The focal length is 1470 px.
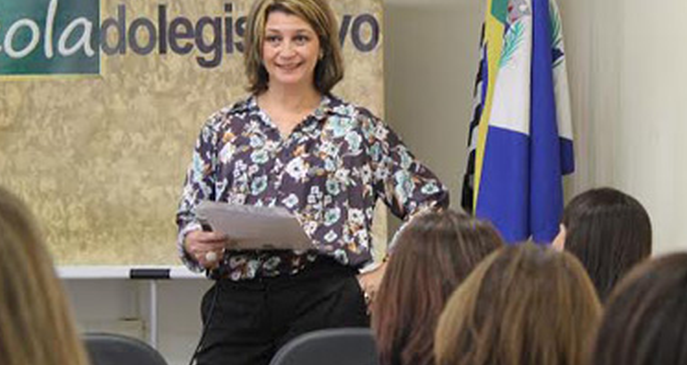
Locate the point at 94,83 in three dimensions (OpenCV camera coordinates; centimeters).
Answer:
(-93, -37, 549)

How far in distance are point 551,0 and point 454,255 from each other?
291cm

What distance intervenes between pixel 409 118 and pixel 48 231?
1507 mm

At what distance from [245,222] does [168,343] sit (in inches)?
102

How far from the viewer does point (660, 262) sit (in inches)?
58.9

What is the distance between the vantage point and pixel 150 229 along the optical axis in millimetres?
5526

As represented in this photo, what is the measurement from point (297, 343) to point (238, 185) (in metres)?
0.88

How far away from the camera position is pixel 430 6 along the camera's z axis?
5.94 m

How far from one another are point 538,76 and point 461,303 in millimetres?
3165

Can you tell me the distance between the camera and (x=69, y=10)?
5486 mm

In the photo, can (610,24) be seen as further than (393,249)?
Yes

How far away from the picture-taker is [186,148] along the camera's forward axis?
217 inches

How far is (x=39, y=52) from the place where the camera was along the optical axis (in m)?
5.49

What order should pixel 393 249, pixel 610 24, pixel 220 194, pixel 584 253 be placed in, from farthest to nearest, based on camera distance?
pixel 610 24, pixel 220 194, pixel 584 253, pixel 393 249

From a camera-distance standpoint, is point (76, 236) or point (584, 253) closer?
point (584, 253)

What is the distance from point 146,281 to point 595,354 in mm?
4729

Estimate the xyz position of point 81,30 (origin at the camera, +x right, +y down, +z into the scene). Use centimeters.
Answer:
(-98, -57, 549)

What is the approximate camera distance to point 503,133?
4.97 metres

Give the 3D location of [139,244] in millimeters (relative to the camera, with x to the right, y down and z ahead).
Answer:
(-767, 231, 5539)

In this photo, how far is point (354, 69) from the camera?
5388mm

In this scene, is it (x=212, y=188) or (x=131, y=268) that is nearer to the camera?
(x=212, y=188)

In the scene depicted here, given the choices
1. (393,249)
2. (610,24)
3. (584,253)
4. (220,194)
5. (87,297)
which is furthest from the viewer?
(87,297)

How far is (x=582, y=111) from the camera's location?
5442mm
